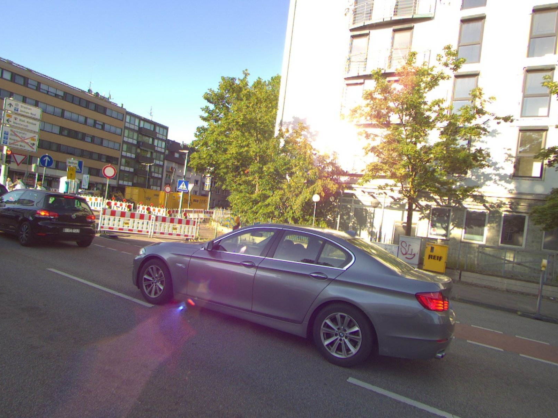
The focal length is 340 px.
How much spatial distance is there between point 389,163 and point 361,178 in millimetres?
4594

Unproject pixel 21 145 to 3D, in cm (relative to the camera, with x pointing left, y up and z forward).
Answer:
(1530, 365, 2011)

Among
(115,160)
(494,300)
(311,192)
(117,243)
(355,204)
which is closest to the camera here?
(494,300)

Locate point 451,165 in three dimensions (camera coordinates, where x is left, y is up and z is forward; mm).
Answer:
(-6068, 1460, 12379)

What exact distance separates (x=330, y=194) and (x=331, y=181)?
71 cm

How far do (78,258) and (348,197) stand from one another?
1522 cm

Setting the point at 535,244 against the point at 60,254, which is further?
the point at 535,244

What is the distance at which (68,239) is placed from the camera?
9.05m

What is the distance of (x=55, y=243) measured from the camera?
9.97 meters

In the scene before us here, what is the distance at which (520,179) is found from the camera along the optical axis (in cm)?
1667

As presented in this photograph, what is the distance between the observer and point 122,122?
6744 cm

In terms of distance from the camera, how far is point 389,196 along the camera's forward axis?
19.1m

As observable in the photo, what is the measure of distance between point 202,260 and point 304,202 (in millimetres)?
12243

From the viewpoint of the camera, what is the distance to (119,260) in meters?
8.73

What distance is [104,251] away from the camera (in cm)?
990

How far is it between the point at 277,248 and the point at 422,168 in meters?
11.1

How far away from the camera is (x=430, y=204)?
1832 centimetres

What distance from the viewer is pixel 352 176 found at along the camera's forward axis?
66.8ft

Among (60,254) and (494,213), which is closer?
(60,254)

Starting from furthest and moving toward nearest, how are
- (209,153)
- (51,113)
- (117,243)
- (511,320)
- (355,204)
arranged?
(51,113)
(209,153)
(355,204)
(117,243)
(511,320)

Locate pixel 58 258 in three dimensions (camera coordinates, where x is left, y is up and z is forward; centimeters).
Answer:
(512, -110, 783)

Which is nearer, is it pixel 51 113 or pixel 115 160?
pixel 51 113

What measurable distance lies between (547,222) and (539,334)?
346 inches
